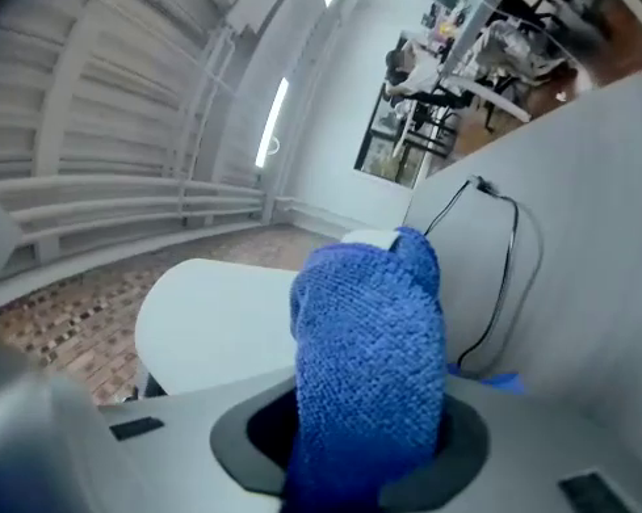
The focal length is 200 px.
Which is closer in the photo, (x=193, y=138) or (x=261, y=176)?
(x=193, y=138)

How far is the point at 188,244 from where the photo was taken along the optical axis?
6.517ft

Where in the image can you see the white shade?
[209,315]

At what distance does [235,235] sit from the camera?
268.4 centimetres

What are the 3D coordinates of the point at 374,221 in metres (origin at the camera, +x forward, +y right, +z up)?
(3.684, 1.025, 0.692)

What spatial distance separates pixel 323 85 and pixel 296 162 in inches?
63.07

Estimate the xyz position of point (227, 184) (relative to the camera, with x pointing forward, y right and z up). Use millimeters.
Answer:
(3056, -1532, 1177)

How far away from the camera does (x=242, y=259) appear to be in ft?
6.250

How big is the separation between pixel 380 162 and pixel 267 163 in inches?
81.63

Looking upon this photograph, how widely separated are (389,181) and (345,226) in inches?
47.19

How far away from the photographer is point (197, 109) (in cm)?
182.4

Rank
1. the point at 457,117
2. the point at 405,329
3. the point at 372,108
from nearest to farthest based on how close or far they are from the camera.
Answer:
the point at 405,329, the point at 457,117, the point at 372,108

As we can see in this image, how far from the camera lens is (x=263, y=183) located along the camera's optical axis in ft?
10.704

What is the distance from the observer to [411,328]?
0.060 metres

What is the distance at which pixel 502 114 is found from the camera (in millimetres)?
996

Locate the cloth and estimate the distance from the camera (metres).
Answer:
[369,340], 0.062 metres

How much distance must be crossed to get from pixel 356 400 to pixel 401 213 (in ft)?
12.944

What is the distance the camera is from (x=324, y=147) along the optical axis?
352.2cm

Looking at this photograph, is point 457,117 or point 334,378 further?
point 457,117
